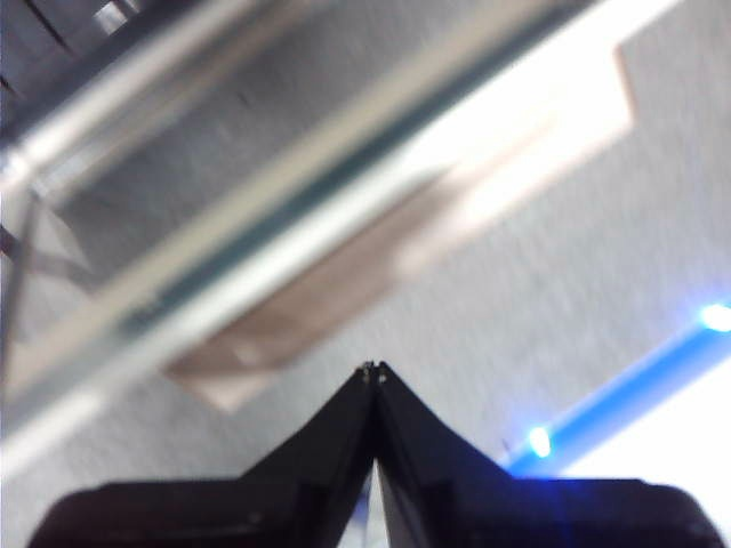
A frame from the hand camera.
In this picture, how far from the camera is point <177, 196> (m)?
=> 0.287
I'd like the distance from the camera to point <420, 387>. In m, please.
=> 0.320
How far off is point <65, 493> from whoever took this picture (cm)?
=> 31.8
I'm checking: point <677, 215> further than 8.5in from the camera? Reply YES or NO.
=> YES
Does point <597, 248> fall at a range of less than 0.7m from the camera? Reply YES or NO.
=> YES
